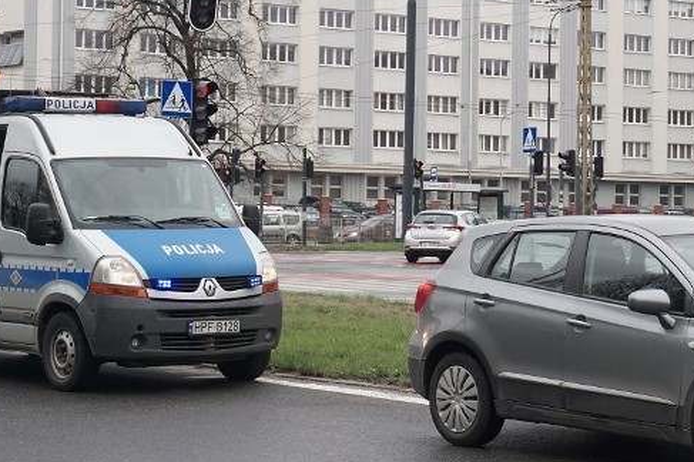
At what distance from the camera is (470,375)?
1157 cm

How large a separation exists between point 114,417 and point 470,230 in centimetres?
326

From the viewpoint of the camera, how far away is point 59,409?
45.7 ft

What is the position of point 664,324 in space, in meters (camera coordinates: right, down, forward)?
(1.84, 0.54, 10.14)

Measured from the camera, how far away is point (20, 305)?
15739 millimetres

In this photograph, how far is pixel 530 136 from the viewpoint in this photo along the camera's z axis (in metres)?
61.9

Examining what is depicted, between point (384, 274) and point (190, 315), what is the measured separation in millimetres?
26501

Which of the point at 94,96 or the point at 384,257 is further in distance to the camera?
the point at 384,257

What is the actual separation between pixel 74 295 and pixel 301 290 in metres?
15.8

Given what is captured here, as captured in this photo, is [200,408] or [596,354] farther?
[200,408]

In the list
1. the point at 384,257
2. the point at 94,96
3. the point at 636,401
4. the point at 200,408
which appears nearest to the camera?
the point at 636,401

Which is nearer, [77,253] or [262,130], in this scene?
[77,253]

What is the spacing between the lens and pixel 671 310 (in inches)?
402

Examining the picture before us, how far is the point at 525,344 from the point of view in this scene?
11.1 metres

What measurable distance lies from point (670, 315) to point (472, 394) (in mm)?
1848

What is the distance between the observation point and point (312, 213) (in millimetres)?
75308

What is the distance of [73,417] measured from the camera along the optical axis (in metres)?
13.4

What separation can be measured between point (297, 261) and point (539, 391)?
37.9m

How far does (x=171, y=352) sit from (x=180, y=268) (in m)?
0.71

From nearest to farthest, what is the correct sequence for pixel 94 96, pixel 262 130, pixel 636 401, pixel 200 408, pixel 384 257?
pixel 636 401, pixel 200 408, pixel 94 96, pixel 384 257, pixel 262 130

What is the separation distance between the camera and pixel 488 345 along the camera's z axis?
1136 cm

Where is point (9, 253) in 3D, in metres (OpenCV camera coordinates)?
(-3.03, 0.20, 15.93)

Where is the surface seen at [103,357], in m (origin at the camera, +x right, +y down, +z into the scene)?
(-2.04, 1.06, 14.89)
